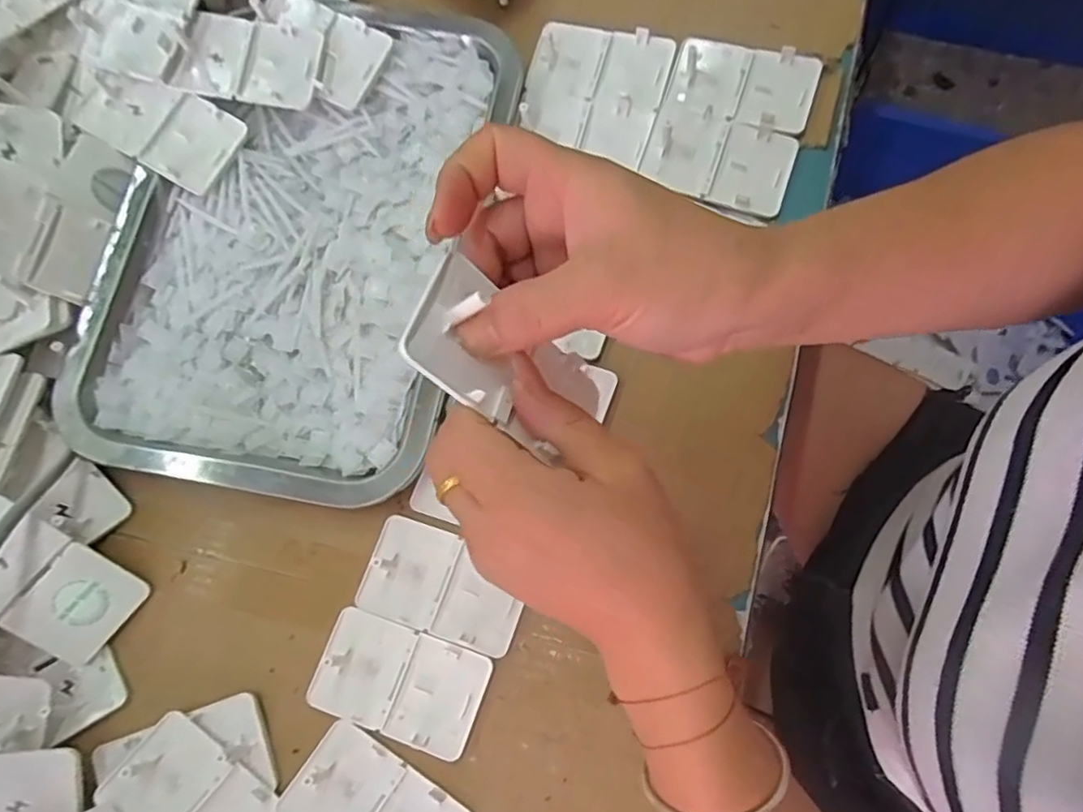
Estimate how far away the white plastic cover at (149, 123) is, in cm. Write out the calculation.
Edge pixels: (75, 74), (229, 162)
Real size ≈ 10.5 cm
Size in pixels = sqrt((229 - 75)^2 + (162 - 74)^2) = 177 px
Focal length ≈ 610 px
Depth = focal length * real size / size in pixels = 610 * 10.5 / 177 = 36.2 cm
